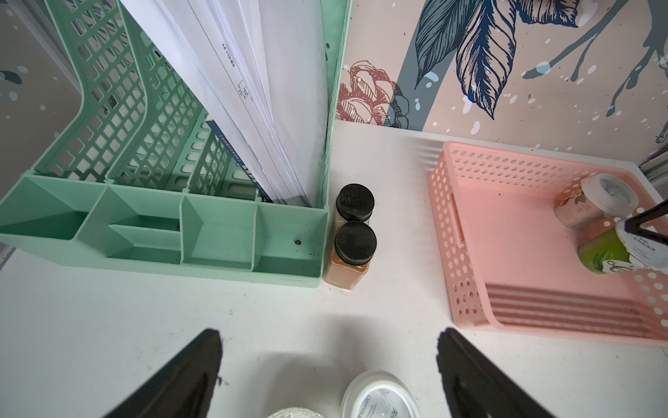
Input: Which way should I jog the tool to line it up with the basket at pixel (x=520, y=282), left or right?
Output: Right.
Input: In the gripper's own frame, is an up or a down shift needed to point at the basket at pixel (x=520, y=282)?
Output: Down.
